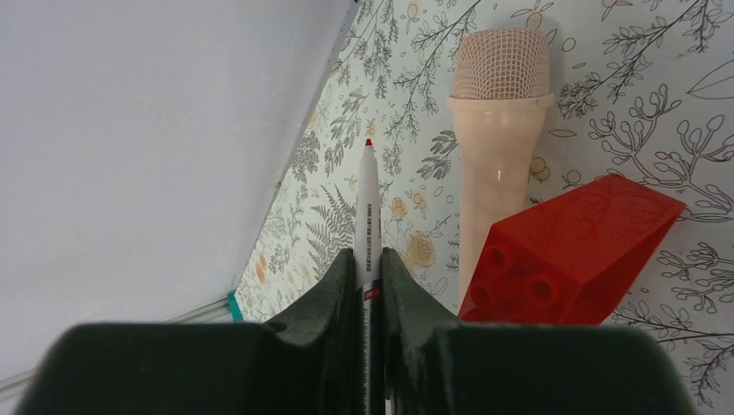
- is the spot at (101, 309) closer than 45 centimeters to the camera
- no
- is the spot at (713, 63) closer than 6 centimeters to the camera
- no
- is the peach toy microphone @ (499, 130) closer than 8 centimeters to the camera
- no
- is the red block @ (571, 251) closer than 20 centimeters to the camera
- yes
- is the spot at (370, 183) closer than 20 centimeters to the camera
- yes
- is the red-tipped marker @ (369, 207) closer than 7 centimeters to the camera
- no
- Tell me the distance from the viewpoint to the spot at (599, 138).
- 17.7 centimeters
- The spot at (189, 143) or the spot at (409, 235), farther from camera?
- the spot at (189, 143)
